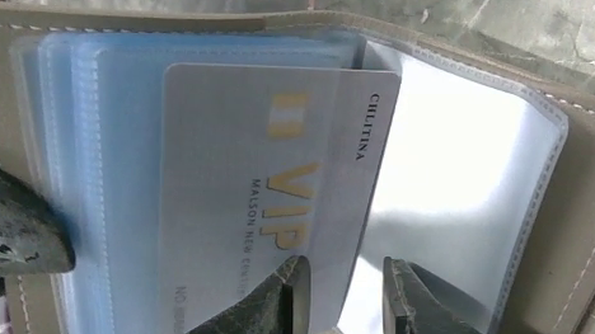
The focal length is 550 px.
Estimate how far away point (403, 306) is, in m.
0.106
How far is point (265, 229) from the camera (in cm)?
14.0
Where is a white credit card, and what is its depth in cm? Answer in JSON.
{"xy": [272, 130], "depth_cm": 12.5}
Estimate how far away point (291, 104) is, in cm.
12.4
